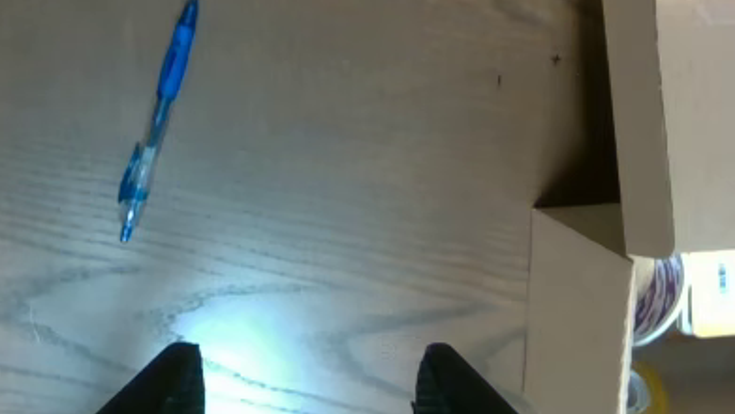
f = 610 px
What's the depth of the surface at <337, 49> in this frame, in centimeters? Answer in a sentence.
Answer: Seen from the camera, the surface at <337, 49> lies at a depth of 35.0 cm.
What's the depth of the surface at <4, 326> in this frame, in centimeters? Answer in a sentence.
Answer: Seen from the camera, the surface at <4, 326> lies at a depth of 34.7 cm.
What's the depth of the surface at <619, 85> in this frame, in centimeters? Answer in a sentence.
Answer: Seen from the camera, the surface at <619, 85> lies at a depth of 31.4 cm.
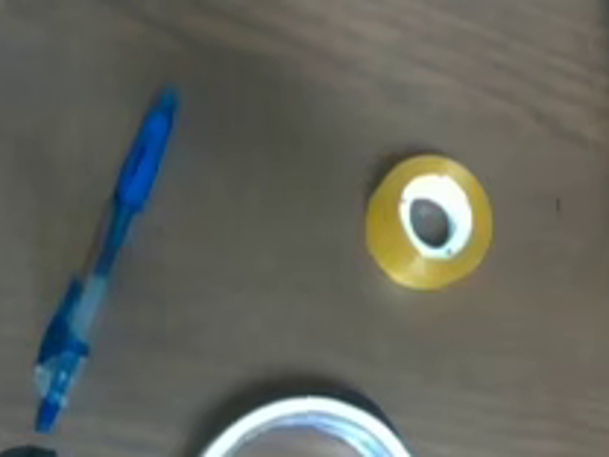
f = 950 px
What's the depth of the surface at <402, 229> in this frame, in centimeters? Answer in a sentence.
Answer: Seen from the camera, the surface at <402, 229> lies at a depth of 40.4 cm.
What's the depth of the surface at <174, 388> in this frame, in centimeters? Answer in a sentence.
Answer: Seen from the camera, the surface at <174, 388> lies at a depth of 38.4 cm.
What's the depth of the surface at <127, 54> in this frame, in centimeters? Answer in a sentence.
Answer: Seen from the camera, the surface at <127, 54> lies at a depth of 42.0 cm.
